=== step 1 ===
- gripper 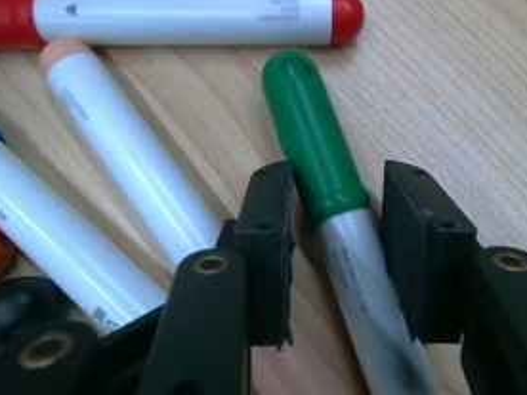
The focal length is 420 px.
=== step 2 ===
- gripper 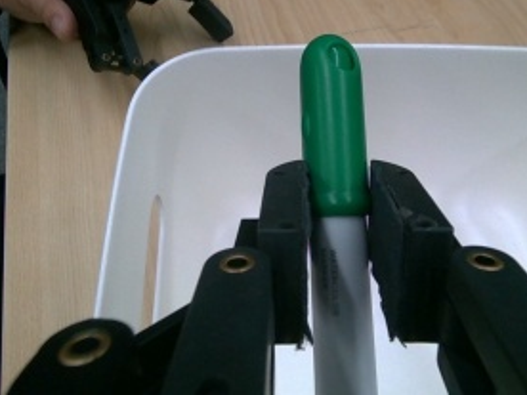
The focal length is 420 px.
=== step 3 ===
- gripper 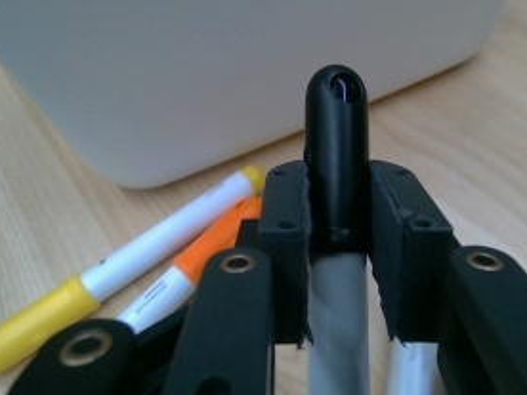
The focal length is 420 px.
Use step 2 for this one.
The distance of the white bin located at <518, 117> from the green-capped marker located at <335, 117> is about eighteen centimetres.
